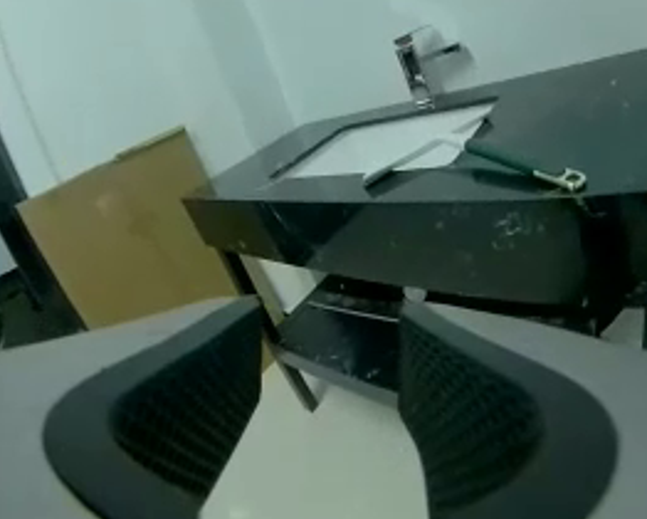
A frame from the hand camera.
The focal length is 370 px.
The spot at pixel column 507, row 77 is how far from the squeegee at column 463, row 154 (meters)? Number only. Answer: 0.377
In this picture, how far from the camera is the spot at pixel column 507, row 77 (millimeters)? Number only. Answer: 685
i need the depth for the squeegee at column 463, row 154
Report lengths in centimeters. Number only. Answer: 47.8
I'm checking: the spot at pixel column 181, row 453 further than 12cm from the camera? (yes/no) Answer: no
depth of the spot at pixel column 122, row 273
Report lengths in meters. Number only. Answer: 1.146
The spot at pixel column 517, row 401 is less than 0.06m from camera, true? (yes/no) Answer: no
